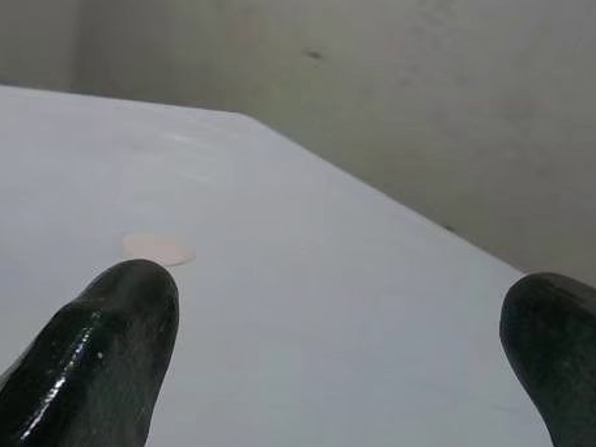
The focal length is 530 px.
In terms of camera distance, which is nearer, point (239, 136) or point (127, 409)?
point (127, 409)

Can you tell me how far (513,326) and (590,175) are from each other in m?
0.827

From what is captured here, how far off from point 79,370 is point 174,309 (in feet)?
0.116

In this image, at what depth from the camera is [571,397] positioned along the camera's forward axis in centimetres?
8.0

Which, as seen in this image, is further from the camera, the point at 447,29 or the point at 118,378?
the point at 447,29

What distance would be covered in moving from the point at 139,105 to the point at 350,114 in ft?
1.281

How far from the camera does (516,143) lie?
83.0 centimetres

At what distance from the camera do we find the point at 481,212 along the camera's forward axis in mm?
852

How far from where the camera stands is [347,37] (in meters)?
0.996

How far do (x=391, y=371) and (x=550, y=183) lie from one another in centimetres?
61.7

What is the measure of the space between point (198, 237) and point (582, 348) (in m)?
0.372

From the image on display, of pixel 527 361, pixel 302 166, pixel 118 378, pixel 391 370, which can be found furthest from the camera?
pixel 302 166

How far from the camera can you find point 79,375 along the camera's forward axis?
6.4 cm

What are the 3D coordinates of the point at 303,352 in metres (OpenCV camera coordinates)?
(0.004, 0.079, 0.322)

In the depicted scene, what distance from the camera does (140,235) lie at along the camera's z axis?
1.318 feet

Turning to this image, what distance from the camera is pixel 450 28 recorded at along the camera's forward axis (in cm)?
87.2

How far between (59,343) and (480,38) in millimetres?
900

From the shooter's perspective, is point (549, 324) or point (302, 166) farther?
point (302, 166)

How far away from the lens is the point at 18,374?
64 millimetres

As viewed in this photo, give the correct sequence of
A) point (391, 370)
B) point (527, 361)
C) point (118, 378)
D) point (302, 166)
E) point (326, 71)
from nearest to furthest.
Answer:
1. point (118, 378)
2. point (527, 361)
3. point (391, 370)
4. point (302, 166)
5. point (326, 71)

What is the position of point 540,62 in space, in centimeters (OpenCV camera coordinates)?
(37.5, -24.9, 81.9)

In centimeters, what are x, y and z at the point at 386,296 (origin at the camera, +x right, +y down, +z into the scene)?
(7.2, 5.9, 42.8)

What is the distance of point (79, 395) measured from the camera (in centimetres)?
6.2
